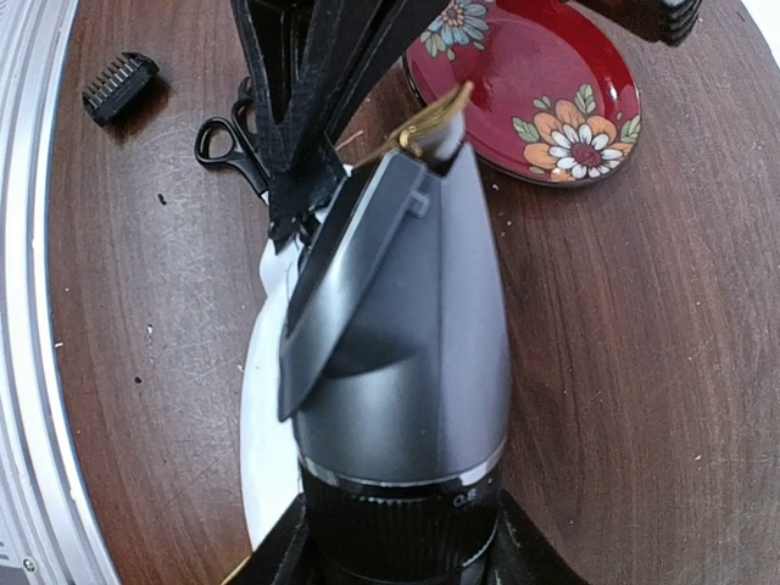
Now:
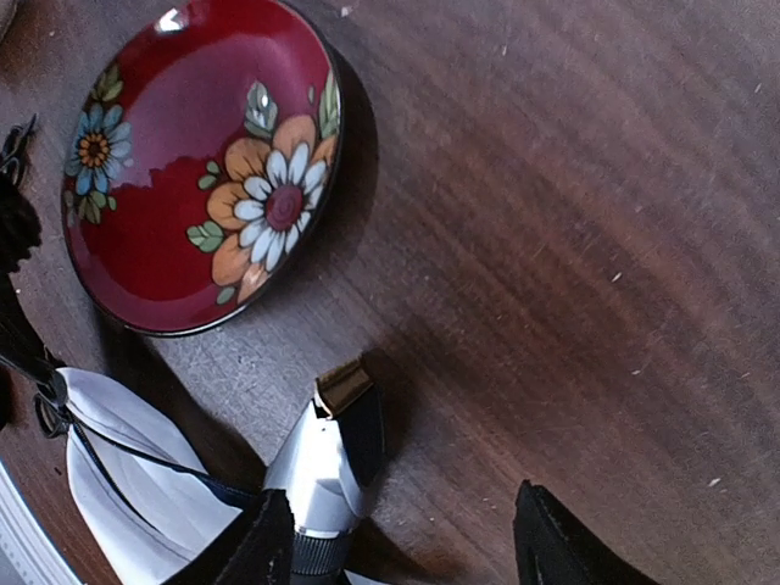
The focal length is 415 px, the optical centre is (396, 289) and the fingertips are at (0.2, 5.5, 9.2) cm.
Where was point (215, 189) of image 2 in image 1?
[543, 112]
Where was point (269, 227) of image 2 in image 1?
[573, 158]
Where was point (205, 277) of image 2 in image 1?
[518, 151]
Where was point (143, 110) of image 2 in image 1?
[504, 29]
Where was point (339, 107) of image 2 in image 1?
[638, 135]
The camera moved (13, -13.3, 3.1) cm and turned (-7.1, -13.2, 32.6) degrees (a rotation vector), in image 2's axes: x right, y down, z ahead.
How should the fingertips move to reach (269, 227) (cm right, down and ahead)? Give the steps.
Match in image 1: (573, 158)
Lens distortion: large, but it has little effect on this depth
Without the rotation = (573, 158) rotated by (7.1, 13.2, -32.6) degrees = (572, -38)
Parallax in x = 572 - 269 = 303 px
Pixels from centre = 572 - 396 = 176 px
Depth = (focal length · move right - pixels from centre · move ahead) / parallax = (415 · 13 - 176 · 3.1) / 303 = (5395 - 545.6) / 303 = 4849.4 / 303 = 16.0 cm
Right of the camera ≈ -5.1 cm
Down from the camera ≈ -2.5 cm
From the fingertips = (right, down, depth) - fingertips = (-5.1, -2.5, 16.0) - (0.2, 5.5, 9.2) = (-5.3, -8.0, 6.8) cm
Between the fingers? no
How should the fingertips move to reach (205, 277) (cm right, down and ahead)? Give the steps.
Match in image 1: (518, 151)
Lens distortion: small
Without the rotation = (518, 151) rotated by (7.1, 13.2, -32.6) degrees = (510, 0)
Parallax in x = 510 - 205 = 305 px
Pixels from centre = 510 - 396 = 114 px
Depth = (focal length · move right - pixels from centre · move ahead) / parallax = (415 · 13 - 114 · 3.1) / 305 = (5395 - 353.4) / 305 = 5041.6 / 305 = 16.5 cm
Right of the camera ≈ -8.2 cm
Down from the camera ≈ -0.5 cm
From the fingertips = (right, down, depth) - fingertips = (-8.2, -0.5, 16.5) - (0.2, 5.5, 9.2) = (-8.4, -6.0, 7.3) cm
Between the fingers? no
